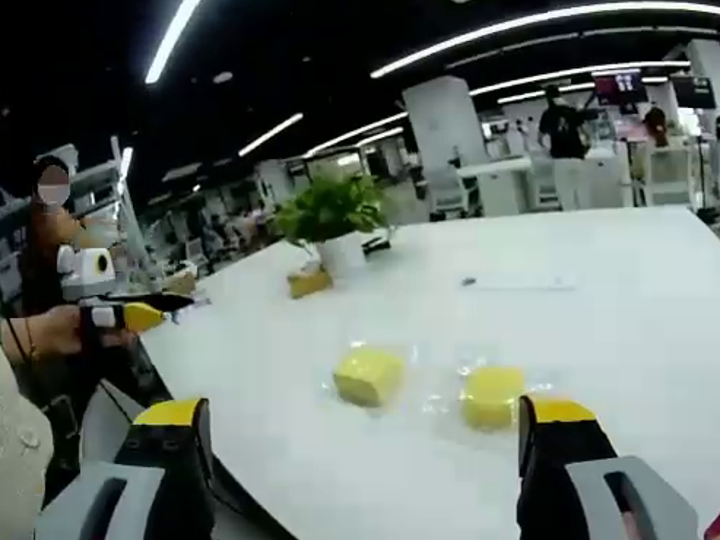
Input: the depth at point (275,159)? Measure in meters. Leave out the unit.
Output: 5.49
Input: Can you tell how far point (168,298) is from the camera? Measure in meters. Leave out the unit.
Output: 0.34
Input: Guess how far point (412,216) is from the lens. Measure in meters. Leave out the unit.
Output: 5.17
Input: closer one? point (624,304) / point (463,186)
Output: point (624,304)
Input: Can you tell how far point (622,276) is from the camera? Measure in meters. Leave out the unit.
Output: 0.45
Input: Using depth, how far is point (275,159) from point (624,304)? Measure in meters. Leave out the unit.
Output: 5.92
